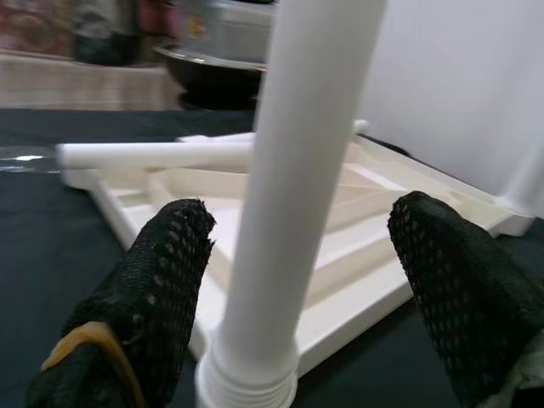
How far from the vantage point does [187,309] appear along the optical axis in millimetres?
73

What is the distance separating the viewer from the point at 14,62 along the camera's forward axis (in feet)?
2.75

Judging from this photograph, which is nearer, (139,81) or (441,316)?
(441,316)

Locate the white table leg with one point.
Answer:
(297,170)

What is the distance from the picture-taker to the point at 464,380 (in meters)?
0.06

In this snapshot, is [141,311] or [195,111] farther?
[195,111]

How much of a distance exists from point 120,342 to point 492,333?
0.06 m

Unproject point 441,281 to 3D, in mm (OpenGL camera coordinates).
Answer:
(35, -18, -72)

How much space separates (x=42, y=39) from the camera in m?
0.87

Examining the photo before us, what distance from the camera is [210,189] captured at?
336 millimetres

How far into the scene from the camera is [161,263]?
0.220 feet

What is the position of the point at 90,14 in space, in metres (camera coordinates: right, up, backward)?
(-0.474, 0.465, -0.882)

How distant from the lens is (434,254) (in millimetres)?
75

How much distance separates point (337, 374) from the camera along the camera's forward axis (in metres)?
0.19

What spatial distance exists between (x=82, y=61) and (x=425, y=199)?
1042 millimetres

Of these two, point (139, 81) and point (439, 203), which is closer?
point (439, 203)

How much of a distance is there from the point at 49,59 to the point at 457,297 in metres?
1.07
